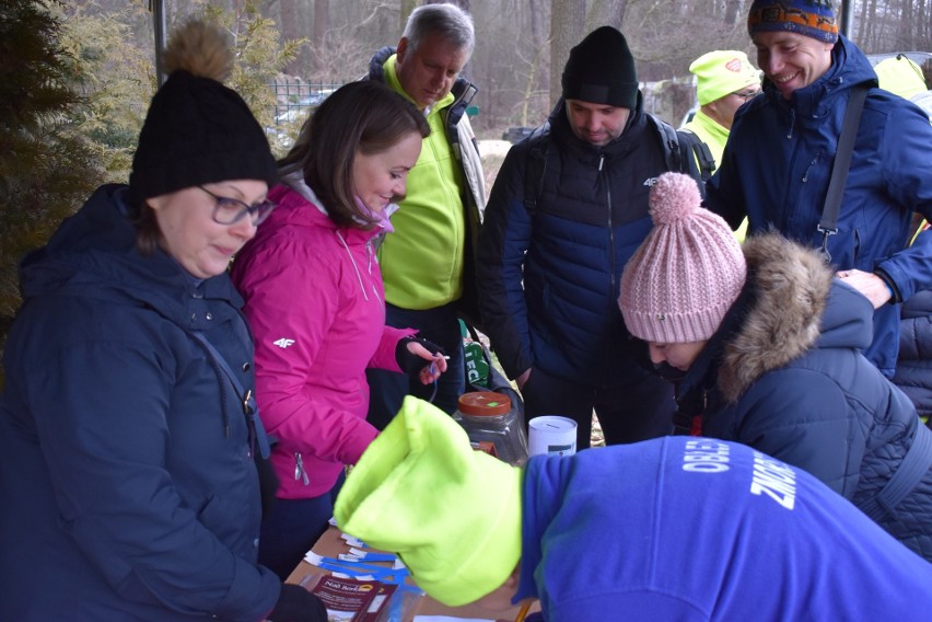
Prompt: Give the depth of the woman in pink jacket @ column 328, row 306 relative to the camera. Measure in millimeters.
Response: 2433 millimeters

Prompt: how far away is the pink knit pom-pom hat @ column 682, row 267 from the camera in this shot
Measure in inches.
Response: 87.2 inches

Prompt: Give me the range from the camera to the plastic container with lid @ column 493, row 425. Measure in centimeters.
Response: 294.6 centimeters

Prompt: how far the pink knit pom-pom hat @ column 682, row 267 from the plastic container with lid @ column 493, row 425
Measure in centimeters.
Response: 86.9 centimeters

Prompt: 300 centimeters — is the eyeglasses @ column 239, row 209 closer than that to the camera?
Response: yes

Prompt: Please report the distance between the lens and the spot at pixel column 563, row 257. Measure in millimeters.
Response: 3060 millimeters

